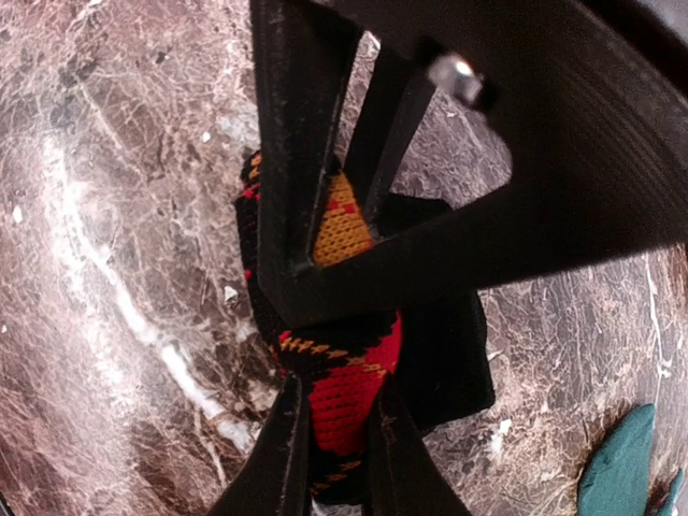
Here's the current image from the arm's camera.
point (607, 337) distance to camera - 6.1 inches
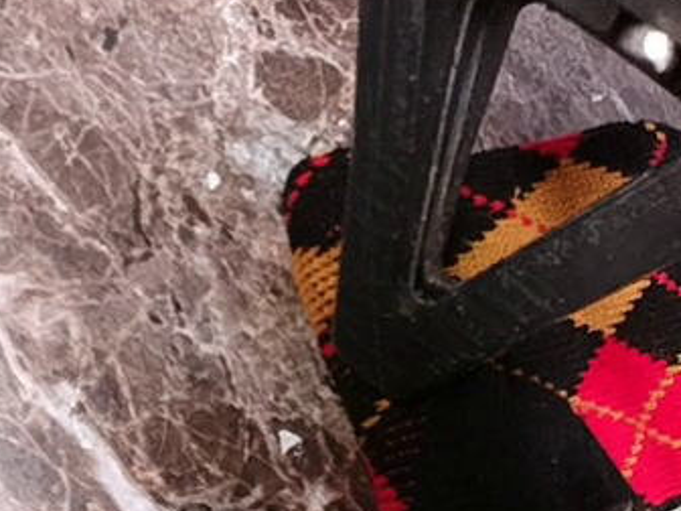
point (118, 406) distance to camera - 4.3 inches
